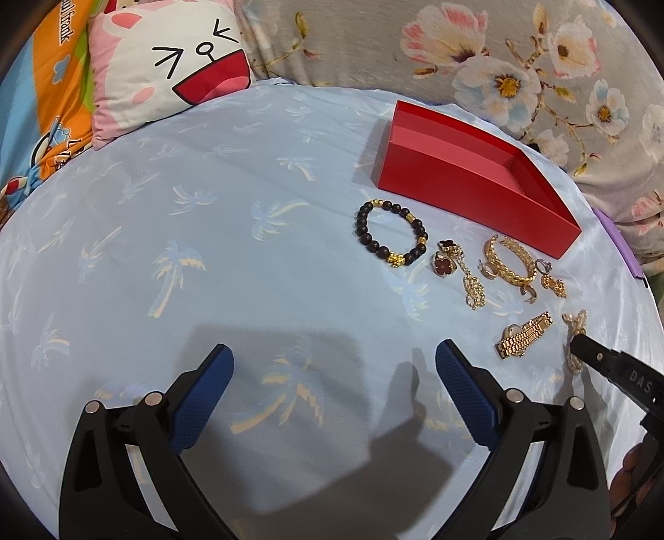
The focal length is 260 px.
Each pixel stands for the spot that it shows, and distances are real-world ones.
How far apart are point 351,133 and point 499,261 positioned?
10.14 inches

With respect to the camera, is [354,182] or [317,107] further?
[317,107]

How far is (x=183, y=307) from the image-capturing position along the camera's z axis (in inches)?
5.00

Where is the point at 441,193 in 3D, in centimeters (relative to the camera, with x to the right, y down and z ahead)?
(10.2, -7.1, 21.5)

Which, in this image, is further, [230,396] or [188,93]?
[188,93]

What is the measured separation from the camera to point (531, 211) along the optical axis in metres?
0.19

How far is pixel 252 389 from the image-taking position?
0.11m

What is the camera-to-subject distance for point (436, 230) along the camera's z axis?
204mm

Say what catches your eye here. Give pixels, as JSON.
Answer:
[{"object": "dark bead bracelet", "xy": [390, 237]}, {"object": "cartoon pillow", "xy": [166, 71]}, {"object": "floral blanket", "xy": [498, 62]}]

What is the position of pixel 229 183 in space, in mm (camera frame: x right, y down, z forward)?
(-92, -78, 207)

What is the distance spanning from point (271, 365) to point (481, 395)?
94 millimetres

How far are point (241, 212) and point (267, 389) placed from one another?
13.1 cm

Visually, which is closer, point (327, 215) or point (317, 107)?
point (327, 215)

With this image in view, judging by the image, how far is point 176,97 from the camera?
0.32m

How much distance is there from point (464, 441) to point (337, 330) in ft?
0.31

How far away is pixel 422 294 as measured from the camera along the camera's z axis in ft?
0.52

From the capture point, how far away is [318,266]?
0.16 metres

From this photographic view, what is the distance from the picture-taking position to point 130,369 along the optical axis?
0.10 m
